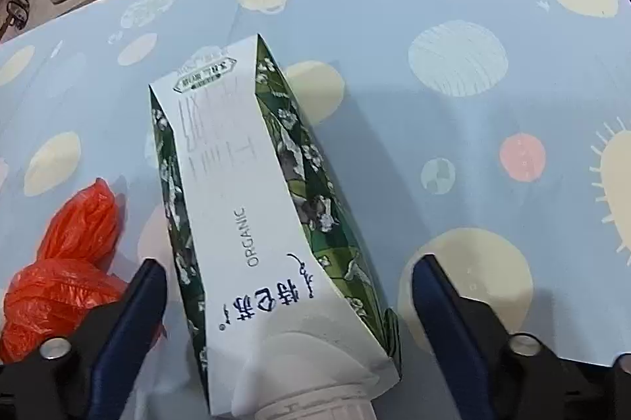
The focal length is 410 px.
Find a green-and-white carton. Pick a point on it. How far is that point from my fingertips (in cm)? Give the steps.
Where the fingertips would meet: at (293, 274), depth ~ 12.9 cm
Green-and-white carton: at (261, 219), depth ~ 10.2 cm
Ahead = object depth - fingertip depth = 10.2 - 12.9 = -2.7 cm
Right of the fingertips ~ -0.9 cm
Down from the fingertips ~ -2.2 cm
Total distance = sqrt(ahead**2 + right**2 + down**2) = sqrt((-2.7)**2 + (-0.9)**2 + (-2.2)**2) = 3.6 cm
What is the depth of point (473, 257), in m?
0.126
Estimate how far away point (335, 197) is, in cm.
11.2
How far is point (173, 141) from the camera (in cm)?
12.5
